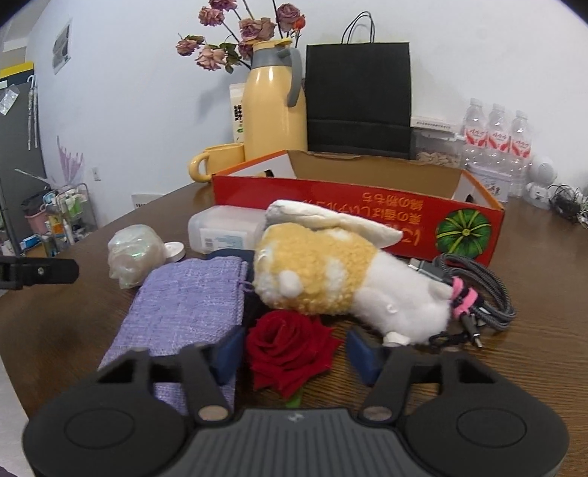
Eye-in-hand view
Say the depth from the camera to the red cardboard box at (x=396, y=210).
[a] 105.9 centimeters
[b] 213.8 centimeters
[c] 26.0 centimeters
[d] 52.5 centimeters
[c]

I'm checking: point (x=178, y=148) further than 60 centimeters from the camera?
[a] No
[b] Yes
[b]

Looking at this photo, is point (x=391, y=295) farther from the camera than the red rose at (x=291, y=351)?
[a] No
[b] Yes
[b]

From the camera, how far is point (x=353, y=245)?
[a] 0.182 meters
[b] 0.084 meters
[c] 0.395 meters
[a]

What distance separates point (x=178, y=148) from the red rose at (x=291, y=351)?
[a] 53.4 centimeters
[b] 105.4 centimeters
[b]

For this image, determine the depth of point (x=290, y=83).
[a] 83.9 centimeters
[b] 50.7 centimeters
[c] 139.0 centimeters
[b]

